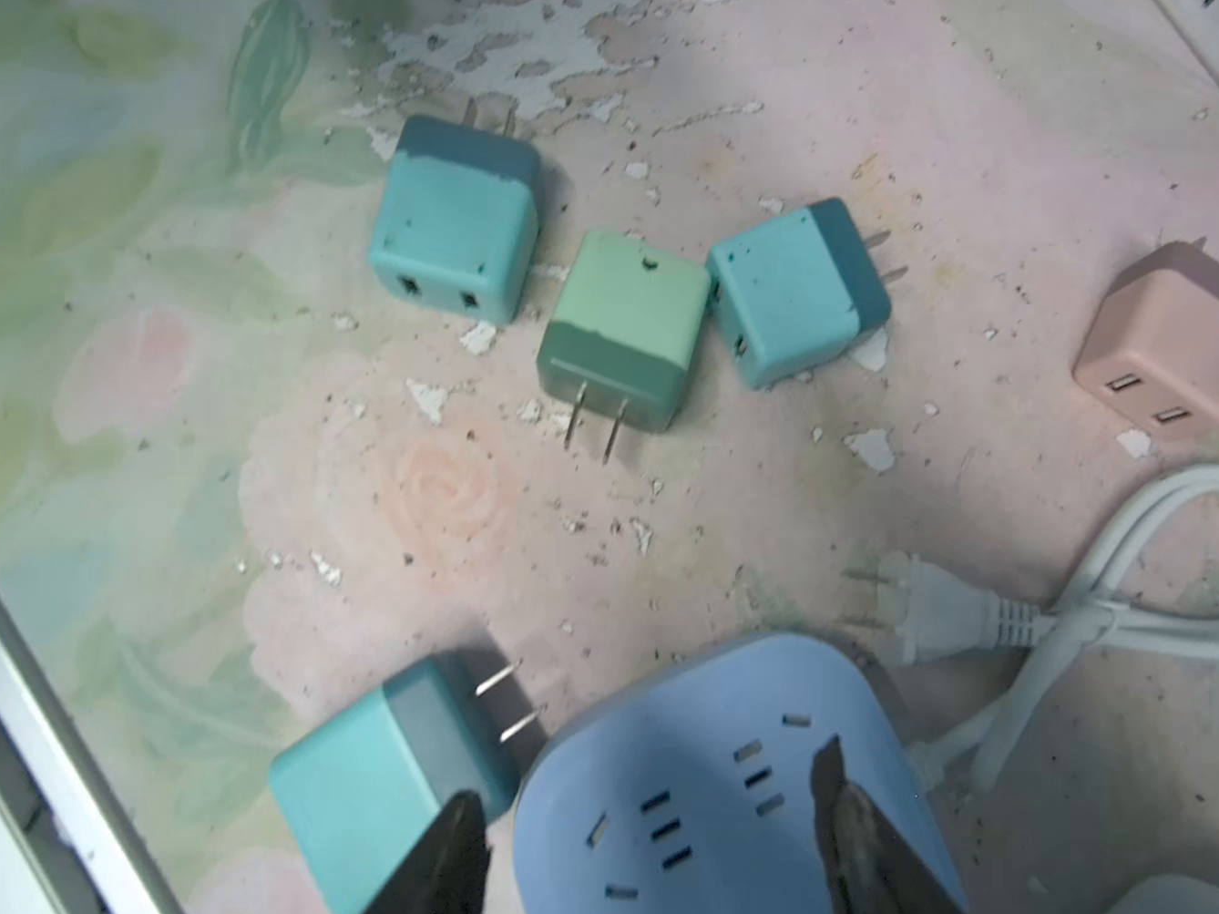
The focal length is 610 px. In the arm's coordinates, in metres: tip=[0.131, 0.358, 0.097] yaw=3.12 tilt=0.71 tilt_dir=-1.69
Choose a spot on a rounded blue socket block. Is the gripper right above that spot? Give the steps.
Rounded blue socket block: at (678, 771)
Spot straight below the gripper: (625, 746)
Offset right in the image: about 0.013 m
Offset up in the image: about -0.006 m
Image right, in the arm's axes = (cos(yaw), sin(yaw)) = (cos(3.12), sin(3.12)) = (-1.000, 0.022)
Image up, in the arm's axes = (-sin(yaw), cos(yaw)) = (-0.022, -1.000)
Move = offset right * image right + offset up * image up = 0.013 * (-1.000, 0.022) + (-0.006) * (-0.022, -1.000) = (-0.013, 0.006) m
Target = tip + move = (0.131, 0.358) + (-0.013, 0.006) = (0.118, 0.364) m
Length of the move = sqrt((-0.013)^2 + 0.006^2) = 0.014 m
Lined up (within 0.02 m)? 0.014 < 0.02, so yes
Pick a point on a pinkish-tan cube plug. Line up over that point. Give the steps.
Pinkish-tan cube plug: at (1171, 357)
Spot straight below the gripper: (625, 746)
Offset right in the image: about 0.168 m
Offset up in the image: about 0.103 m
Image right, in the arm's axes = (cos(yaw), sin(yaw)) = (cos(3.12), sin(3.12)) = (-1.000, 0.022)
Image up, in the arm's axes = (-sin(yaw), cos(yaw)) = (-0.022, -1.000)
Move = offset right * image right + offset up * image up = 0.168 * (-1.000, 0.022) + 0.103 * (-0.022, -1.000) = (-0.170, -0.099) m
Target = tip + move = (0.131, 0.358) + (-0.170, -0.099) = (-0.039, 0.259) m
Length of the move = sqrt((-0.170)^2 + (-0.099)^2) = 0.197 m
Lined up already (within 0.02 m)? 0.197 >= 0.02, so no
